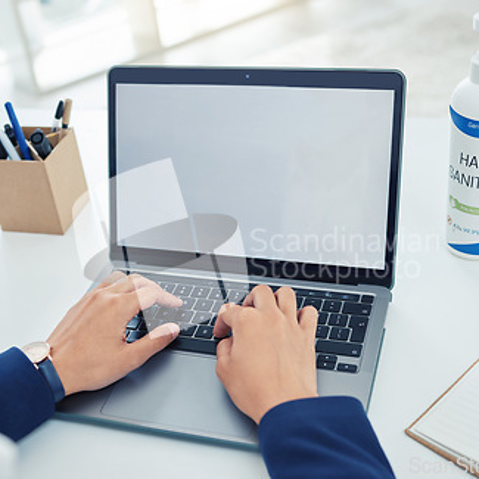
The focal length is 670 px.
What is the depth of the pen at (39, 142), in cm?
101.8
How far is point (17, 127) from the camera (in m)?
1.00
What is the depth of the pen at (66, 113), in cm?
106.2
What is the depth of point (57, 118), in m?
1.06
